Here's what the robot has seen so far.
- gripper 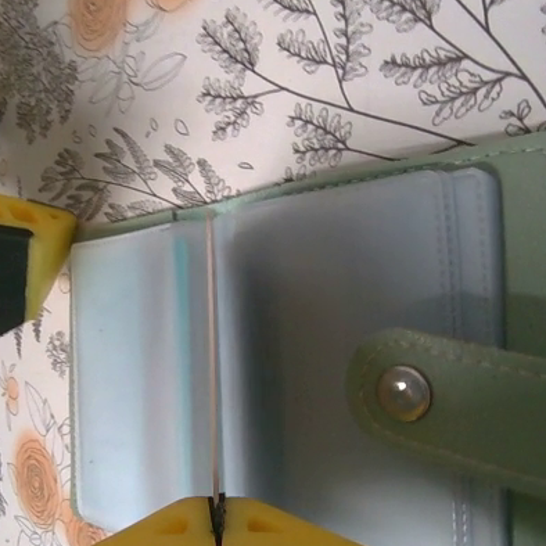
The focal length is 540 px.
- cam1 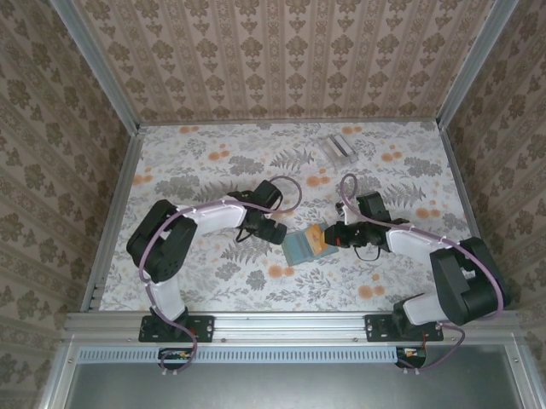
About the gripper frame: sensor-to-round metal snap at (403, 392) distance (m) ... 0.106
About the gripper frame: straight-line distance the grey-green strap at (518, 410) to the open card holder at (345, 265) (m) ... 0.045
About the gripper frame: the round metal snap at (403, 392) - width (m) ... 0.011
